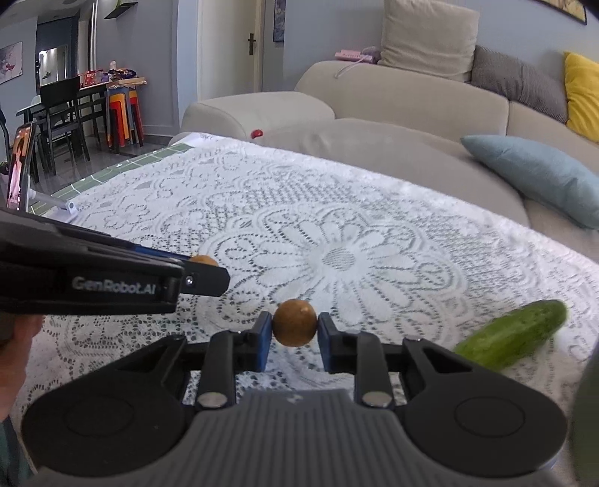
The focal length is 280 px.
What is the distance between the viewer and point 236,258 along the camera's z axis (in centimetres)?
25.7

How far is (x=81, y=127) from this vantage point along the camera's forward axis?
6.731 feet

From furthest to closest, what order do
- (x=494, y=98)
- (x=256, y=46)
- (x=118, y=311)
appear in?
(x=256, y=46)
(x=494, y=98)
(x=118, y=311)

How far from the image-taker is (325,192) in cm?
38.9

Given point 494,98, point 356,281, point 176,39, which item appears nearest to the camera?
point 356,281

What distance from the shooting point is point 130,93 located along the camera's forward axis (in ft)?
6.325

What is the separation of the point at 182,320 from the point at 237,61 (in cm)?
293.5

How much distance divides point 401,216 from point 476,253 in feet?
0.358

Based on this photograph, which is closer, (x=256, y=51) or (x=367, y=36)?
(x=367, y=36)

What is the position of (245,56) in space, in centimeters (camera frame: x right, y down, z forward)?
(-51.7, -203.6, 235.8)

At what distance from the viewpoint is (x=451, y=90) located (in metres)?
0.888

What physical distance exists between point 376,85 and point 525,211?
2.830ft

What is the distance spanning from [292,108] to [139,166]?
648mm

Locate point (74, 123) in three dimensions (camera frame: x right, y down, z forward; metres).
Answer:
(-2.213, -1.299, 1.929)

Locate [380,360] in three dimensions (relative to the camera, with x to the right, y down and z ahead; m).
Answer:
(0.025, 0.032, 0.077)

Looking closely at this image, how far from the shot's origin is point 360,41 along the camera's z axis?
1.104 metres

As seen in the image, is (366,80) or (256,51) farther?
(256,51)

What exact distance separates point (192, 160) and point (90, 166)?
2.370 m

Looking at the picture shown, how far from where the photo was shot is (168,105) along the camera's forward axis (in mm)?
2000

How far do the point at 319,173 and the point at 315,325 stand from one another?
362 millimetres

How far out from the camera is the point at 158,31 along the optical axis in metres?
1.631

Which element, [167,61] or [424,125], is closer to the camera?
[424,125]

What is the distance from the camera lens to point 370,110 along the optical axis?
1.073 meters
